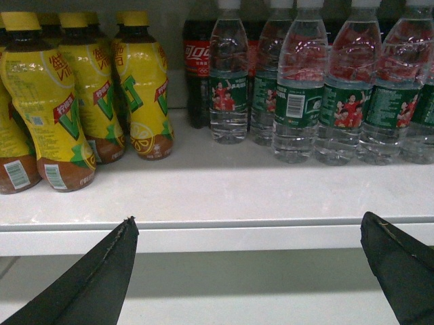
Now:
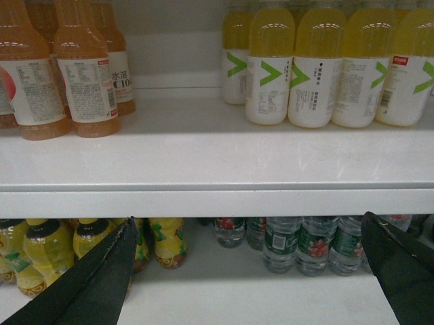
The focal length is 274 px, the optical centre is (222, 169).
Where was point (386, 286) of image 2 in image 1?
on the gripper
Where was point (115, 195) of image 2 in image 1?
out of view
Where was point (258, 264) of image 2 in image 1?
[265, 156]
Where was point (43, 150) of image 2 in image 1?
out of view
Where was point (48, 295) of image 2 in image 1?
on the gripper
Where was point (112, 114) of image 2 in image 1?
out of view
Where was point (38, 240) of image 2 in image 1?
out of view
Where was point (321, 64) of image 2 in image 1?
out of view
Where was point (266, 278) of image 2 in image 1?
[277, 167]
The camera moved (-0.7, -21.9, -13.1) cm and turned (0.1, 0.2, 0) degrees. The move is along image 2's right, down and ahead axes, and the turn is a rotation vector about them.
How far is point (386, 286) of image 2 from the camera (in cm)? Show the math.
In image 1: it moves with the camera, so can't triangulate
Depth by eye ≈ 8.9 cm
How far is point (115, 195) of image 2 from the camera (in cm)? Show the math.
In image 1: out of view, so can't triangulate
Depth by eye ≈ 28.1 cm
